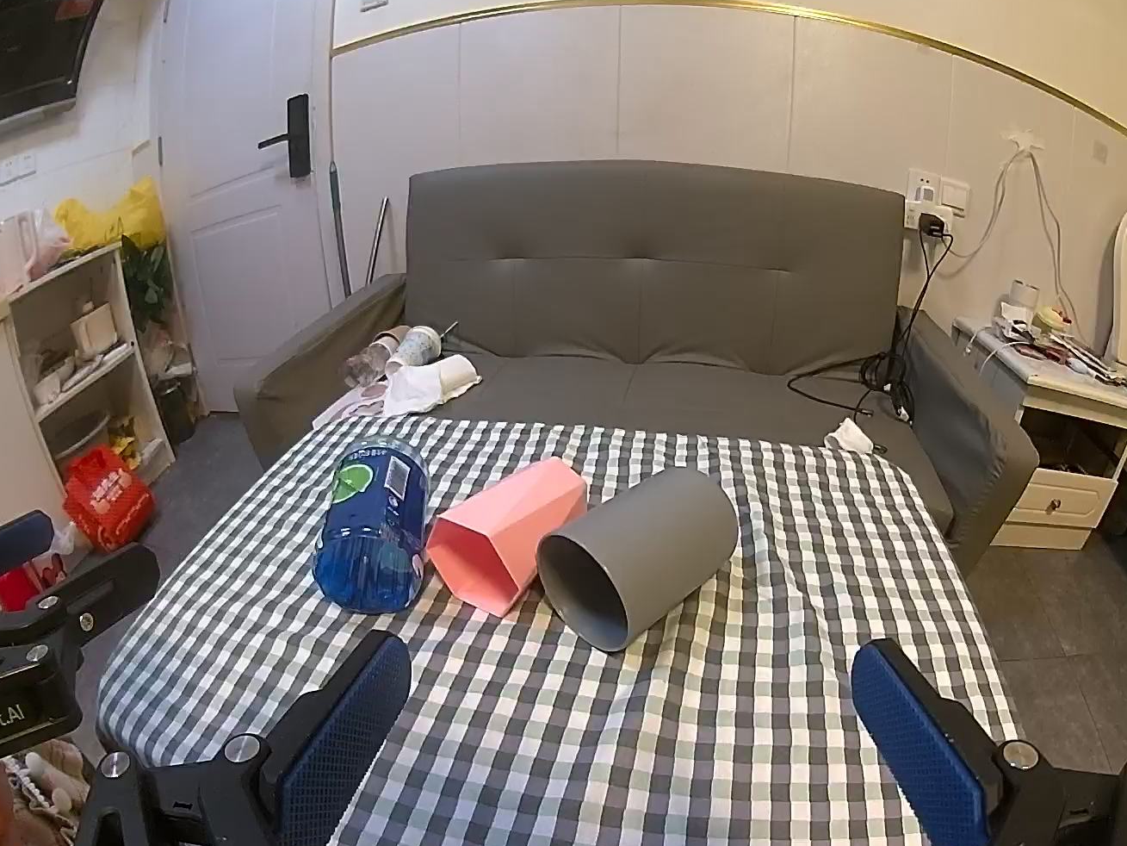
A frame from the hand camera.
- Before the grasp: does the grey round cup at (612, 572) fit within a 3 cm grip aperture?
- No.
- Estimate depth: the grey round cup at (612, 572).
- Around 24.3 cm.
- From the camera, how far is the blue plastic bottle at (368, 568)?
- Around 26.8 cm.
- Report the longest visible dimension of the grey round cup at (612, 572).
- Around 11.7 cm.
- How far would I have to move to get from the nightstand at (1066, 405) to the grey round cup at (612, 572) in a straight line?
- Around 113.1 cm.
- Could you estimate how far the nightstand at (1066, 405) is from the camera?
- Around 85.1 cm.
